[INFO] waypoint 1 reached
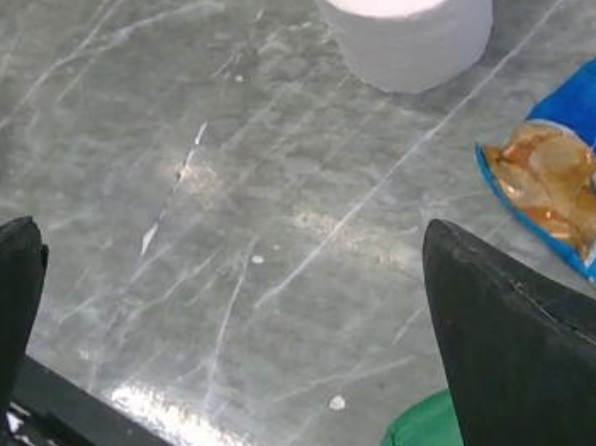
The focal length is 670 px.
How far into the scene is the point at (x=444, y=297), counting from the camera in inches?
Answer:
5.4 inches
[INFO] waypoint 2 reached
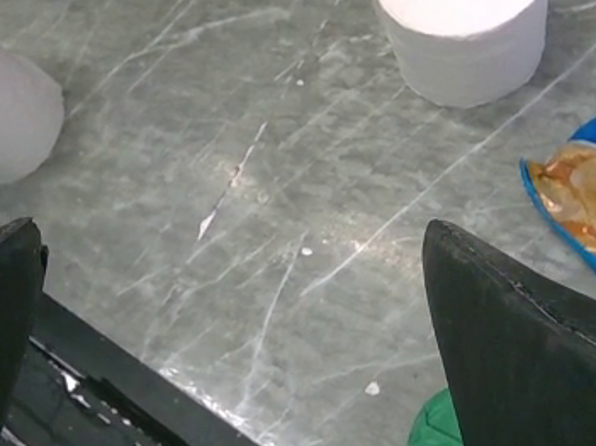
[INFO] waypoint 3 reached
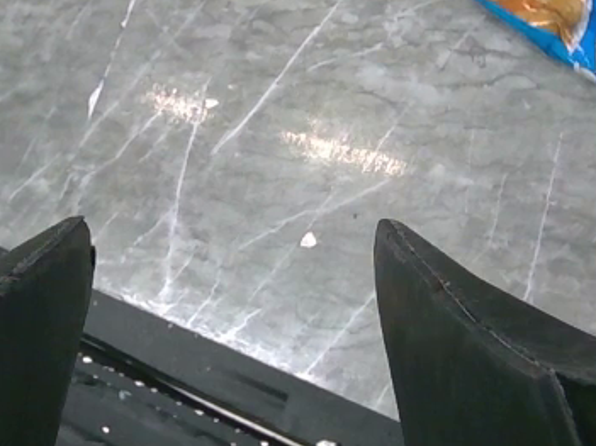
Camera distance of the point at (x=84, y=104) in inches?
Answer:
17.3 inches
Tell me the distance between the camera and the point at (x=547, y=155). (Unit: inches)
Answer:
13.8 inches
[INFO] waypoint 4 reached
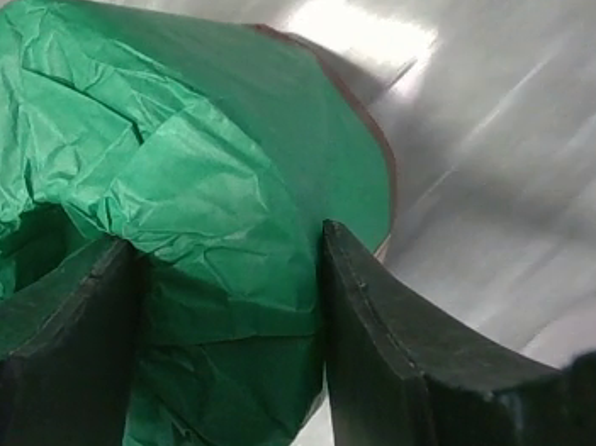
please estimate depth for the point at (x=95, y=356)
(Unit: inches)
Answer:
3.8 inches
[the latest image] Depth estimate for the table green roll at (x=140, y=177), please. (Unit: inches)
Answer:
4.6 inches
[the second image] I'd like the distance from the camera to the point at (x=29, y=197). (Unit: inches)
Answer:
23.4 inches
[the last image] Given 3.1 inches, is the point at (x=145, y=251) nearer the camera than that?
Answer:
No
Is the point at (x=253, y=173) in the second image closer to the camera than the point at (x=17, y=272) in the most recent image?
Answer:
No
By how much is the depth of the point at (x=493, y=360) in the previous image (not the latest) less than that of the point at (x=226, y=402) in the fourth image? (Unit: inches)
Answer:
1.7 inches
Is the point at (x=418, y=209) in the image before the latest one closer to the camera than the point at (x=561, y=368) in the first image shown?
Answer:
No
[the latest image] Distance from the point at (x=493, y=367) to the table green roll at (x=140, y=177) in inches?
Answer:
2.7 inches
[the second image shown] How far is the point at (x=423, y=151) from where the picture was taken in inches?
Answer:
19.6 inches
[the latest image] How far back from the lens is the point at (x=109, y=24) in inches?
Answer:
4.7 inches
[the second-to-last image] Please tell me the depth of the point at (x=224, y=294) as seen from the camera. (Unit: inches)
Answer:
15.4 inches
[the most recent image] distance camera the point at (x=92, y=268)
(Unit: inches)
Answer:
4.3 inches
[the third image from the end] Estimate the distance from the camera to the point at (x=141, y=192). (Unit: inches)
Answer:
22.0 inches
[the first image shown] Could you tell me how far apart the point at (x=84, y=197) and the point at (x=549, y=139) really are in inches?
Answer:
13.3 inches
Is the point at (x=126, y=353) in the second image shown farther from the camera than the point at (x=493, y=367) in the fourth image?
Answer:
Yes
